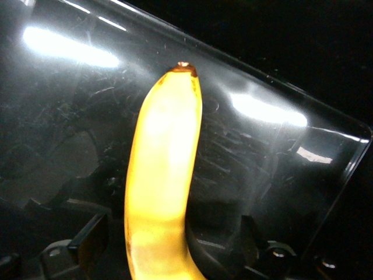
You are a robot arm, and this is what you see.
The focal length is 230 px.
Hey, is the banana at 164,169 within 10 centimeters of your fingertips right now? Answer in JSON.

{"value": true}

